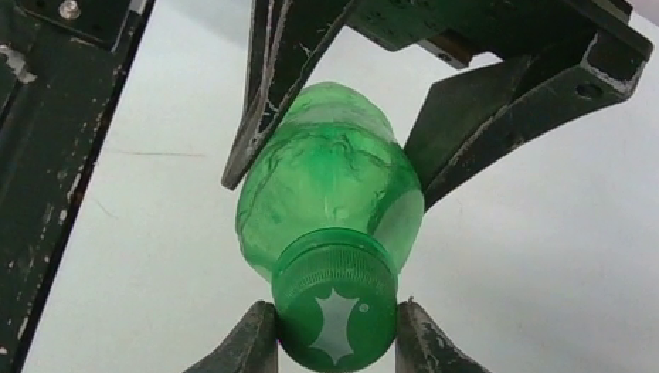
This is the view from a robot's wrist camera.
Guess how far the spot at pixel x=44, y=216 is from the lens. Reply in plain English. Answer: Maybe 16.1 inches.
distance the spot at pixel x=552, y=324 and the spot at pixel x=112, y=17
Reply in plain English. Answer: Estimated: 18.3 inches.
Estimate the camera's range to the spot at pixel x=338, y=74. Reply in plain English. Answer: Depth: 22.0 inches.
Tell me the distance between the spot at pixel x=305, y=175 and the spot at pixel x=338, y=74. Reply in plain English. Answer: 15.6 inches or so.
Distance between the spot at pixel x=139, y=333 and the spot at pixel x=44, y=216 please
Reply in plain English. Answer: Roughly 4.0 inches.
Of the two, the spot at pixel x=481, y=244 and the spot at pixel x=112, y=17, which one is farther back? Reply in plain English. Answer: The spot at pixel x=481, y=244.
